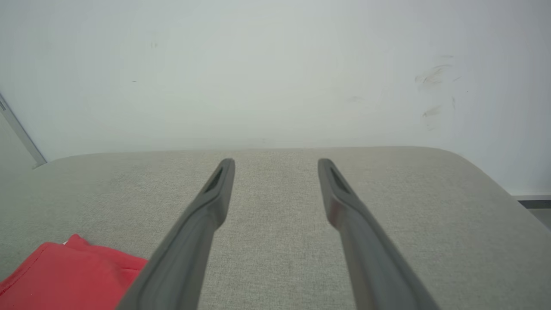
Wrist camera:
the garment at (64, 275) camera depth	22 cm
the spot at pixel (286, 192) depth	34 cm
depth to the spot at pixel (212, 277)	23 cm
viewer distance to the spot at pixel (103, 144)	78 cm
the spot at pixel (72, 70) depth from viewpoint	65 cm
farther item, the spot at pixel (360, 84) vs the spot at pixel (296, 187)	The spot at pixel (360, 84)
the spot at pixel (277, 76) z-depth	58 cm
Euclidean distance the garment at (64, 275) to the spot at pixel (72, 70)	71 cm
